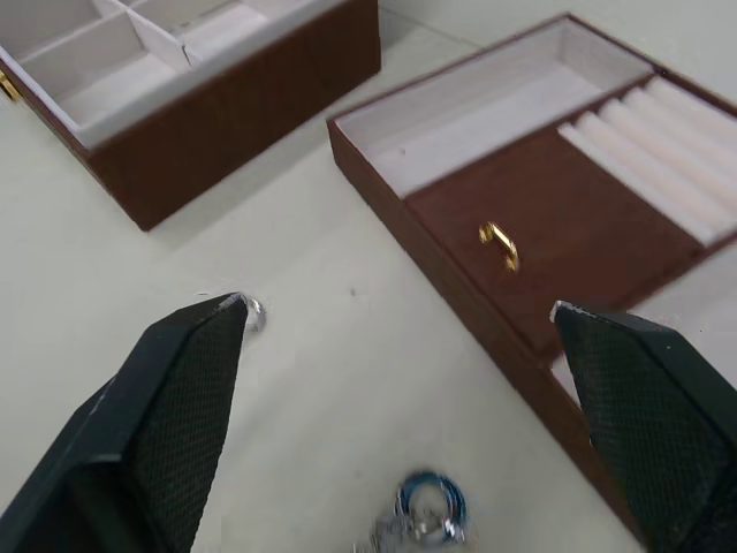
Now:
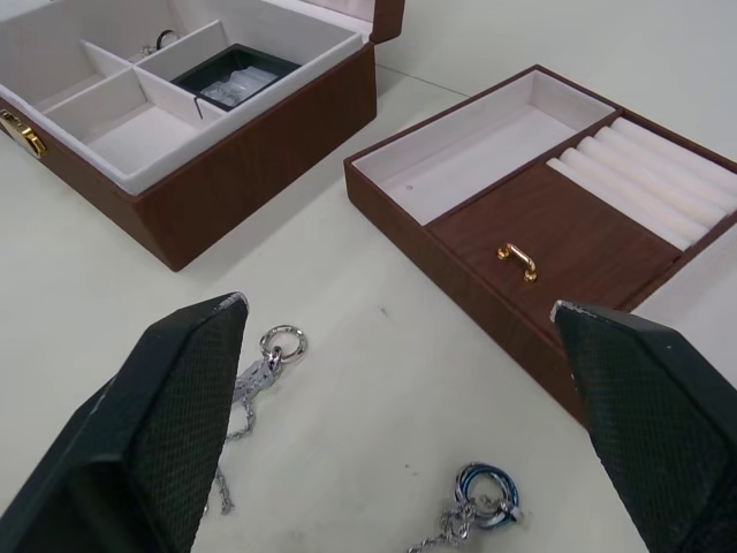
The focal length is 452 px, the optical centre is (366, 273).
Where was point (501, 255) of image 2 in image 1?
[483, 237]
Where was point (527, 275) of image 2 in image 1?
[508, 263]
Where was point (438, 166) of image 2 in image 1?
[437, 129]
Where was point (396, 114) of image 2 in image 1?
[403, 69]
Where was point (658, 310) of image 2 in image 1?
[668, 310]
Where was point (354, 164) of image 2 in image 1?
[336, 122]
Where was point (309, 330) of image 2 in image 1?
[271, 307]
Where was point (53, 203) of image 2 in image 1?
[39, 153]
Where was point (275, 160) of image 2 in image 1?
[256, 116]
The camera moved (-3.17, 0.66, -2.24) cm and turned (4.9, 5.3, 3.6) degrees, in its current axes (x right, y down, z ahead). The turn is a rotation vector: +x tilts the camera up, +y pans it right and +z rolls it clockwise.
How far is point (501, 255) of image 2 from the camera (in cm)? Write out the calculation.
Same point in image 1: (483, 237)
Lens distortion: small
With the camera's turn undone = (483, 237) rotated by (-4.9, -5.3, -3.6) degrees = (438, 270)
Parallax in x = 438 - 501 = -63 px
Pixels from centre = 438 - 366 = 72 px
Depth = (focal length * move right - pixels from centre * move ahead) / parallax = (452 * (-3.17) - 72 * (-2.24)) / (-63) = (-1432.84 - (-161.28)) / (-63) = -1271.56 / (-63) = 20.2 cm
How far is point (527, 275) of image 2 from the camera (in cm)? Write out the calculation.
Same point in image 1: (508, 263)
Lens distortion: small
With the camera's turn undone = (508, 263) rotated by (-4.9, -5.3, -3.6) degrees = (464, 294)
Parallax in x = 464 - 527 = -63 px
Pixels from centre = 464 - 366 = 98 px
Depth = (focal length * move right - pixels from centre * move ahead) / parallax = (452 * (-3.17) - 98 * (-2.24)) / (-63) = (-1432.84 - (-219.52)) / (-63) = -1213.32 / (-63) = 19.3 cm
